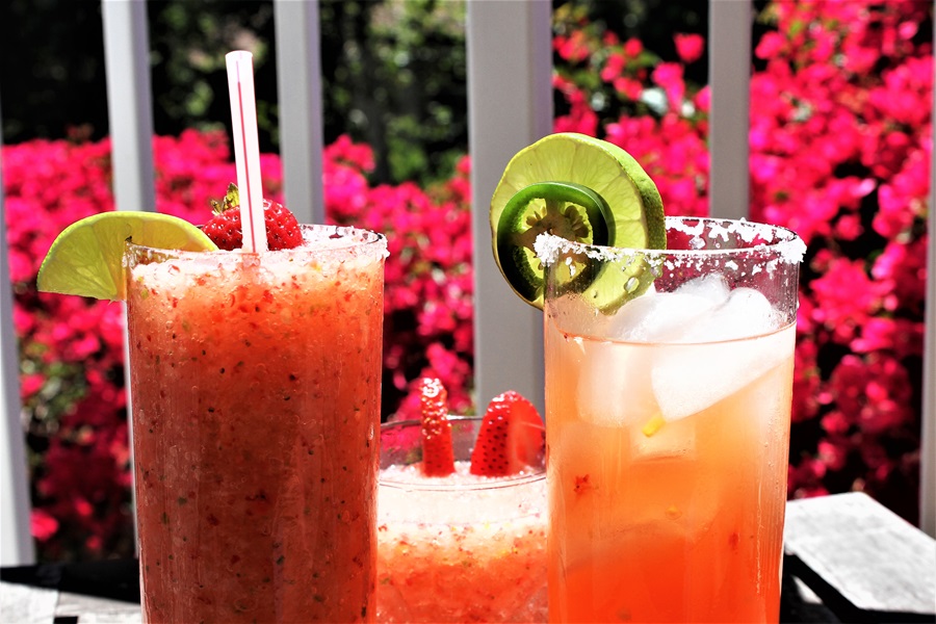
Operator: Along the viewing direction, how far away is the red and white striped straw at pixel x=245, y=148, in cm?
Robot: Close to 48 centimetres.
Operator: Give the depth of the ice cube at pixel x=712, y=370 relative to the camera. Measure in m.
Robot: That's 0.49 metres.
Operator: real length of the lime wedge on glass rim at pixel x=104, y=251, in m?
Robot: It's about 0.05 metres long.
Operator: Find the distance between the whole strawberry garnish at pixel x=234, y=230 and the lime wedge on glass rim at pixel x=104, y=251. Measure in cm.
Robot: Looks like 4 centimetres.
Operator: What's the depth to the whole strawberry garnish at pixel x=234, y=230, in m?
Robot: It's roughly 0.50 metres from the lens.
